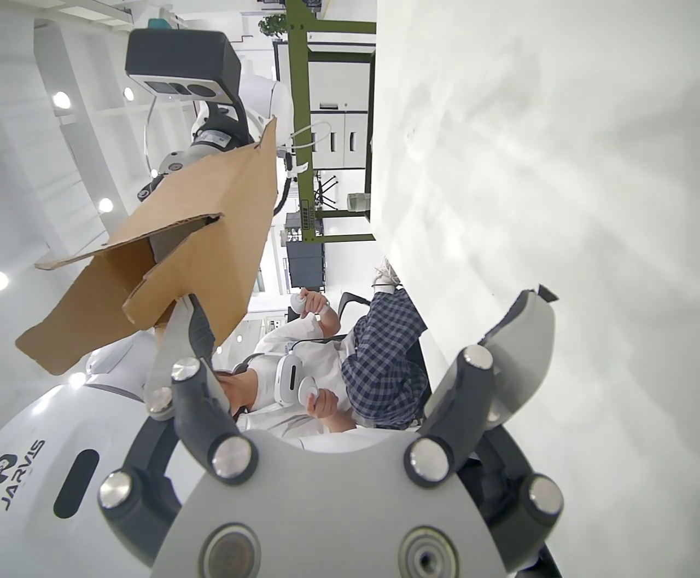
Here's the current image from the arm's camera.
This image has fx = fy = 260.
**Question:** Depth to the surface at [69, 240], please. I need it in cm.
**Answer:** About 338.6 cm

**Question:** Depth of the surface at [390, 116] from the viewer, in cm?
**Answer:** About 44.2 cm

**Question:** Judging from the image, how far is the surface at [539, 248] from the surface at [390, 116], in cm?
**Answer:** About 37.5 cm

